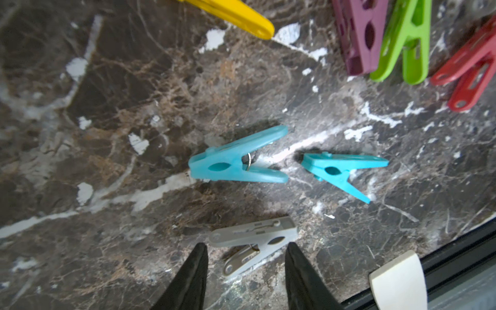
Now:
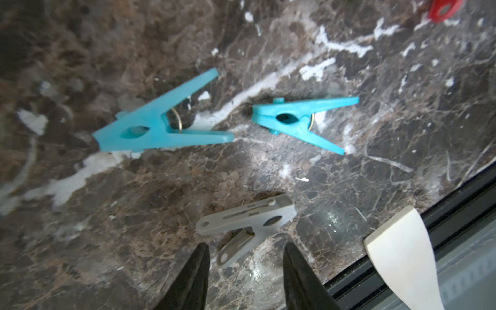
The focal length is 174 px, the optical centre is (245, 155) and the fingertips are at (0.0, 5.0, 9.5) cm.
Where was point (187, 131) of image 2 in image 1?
[252, 168]
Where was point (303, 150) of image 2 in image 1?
[335, 193]
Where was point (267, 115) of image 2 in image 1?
[318, 167]
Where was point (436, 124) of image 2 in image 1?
[442, 186]
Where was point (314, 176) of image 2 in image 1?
[339, 215]
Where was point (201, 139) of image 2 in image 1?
[264, 178]
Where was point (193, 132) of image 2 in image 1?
[258, 170]
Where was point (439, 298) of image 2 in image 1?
out of view
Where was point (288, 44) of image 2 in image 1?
[339, 111]
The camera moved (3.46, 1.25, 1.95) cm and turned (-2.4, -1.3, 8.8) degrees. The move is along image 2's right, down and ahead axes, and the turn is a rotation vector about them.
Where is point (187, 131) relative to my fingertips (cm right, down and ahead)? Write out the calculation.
Match in image 1: (252, 168)
Lens distortion: small
Without the rotation = (252, 168) rotated by (2.4, 1.3, -8.8) degrees = (257, 159)
Parallax in x = 257 - 187 = 70 px
Pixels from centre = 257 - 245 = 12 px
Depth = (focal length * move right - pixels from centre * move ahead) / parallax = (174 * 3.46 - 12 * 1.95) / 70 = (602.04 - 23.4) / 70 = 578.64 / 70 = 8.3 cm
Right of the camera = (x - centre x) * depth / focal length = (187 - 245) * 8.3 / 174 = -2.8 cm
Down from the camera = (y - centre y) * depth / focal length = (131 - 155) * 8.3 / 174 = -1.1 cm
Offset = (right, down, depth) - fingertips = (-2.8, -1.1, 8.3) - (0.0, 5.0, 9.5) = (-2.8, -6.1, -1.2) cm
Is that point where the fingertips would close? no
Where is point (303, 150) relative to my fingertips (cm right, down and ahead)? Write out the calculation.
Match in image 1: (335, 193)
Lens distortion: small
Without the rotation = (335, 193) rotated by (2.4, 1.3, -8.8) degrees = (344, 171)
Parallax in x = 344 - 303 = 41 px
Pixels from centre = 344 - 245 = 99 px
Depth = (focal length * move right - pixels from centre * move ahead) / parallax = (174 * 3.46 - 99 * 1.95) / 41 = (602.04 - 193.05) / 41 = 408.99 / 41 = 10.0 cm
Right of the camera = (x - centre x) * depth / focal length = (303 - 245) * 10.0 / 174 = 3.3 cm
Down from the camera = (y - centre y) * depth / focal length = (150 - 155) * 10.0 / 174 = -0.3 cm
Offset = (right, down, depth) - fingertips = (3.3, -0.3, 10.0) - (0.0, 5.0, 9.5) = (3.3, -5.3, 0.5) cm
Is that point where the fingertips would close? no
